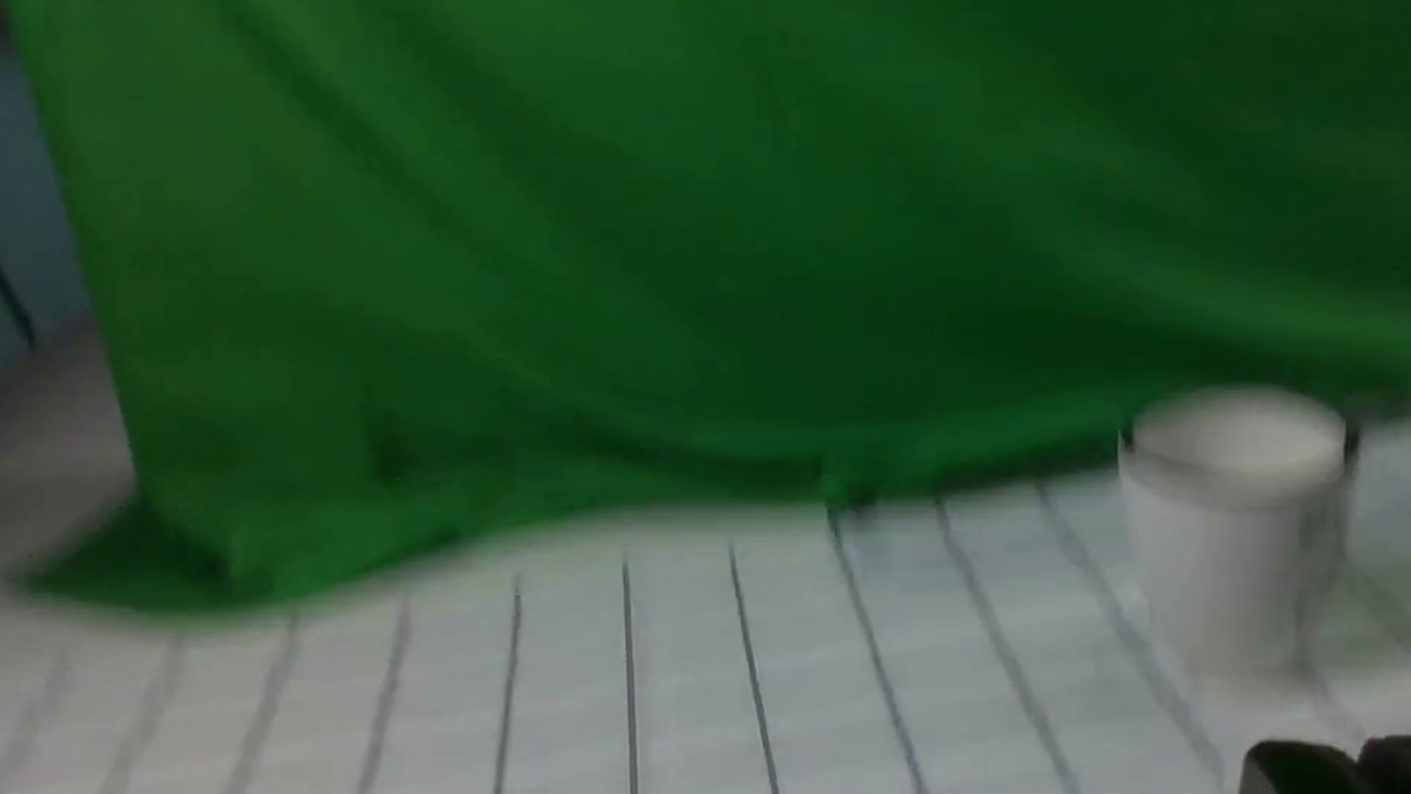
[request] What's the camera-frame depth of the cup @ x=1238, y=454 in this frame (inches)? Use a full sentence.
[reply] The camera sees the cup @ x=1238, y=454 at a depth of 18.1 inches.
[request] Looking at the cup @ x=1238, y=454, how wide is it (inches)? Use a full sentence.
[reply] The width of the cup @ x=1238, y=454 is 2.7 inches.
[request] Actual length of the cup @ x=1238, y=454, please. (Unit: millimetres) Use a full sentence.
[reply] Taking its longest dimension, the cup @ x=1238, y=454 measures about 103 millimetres.
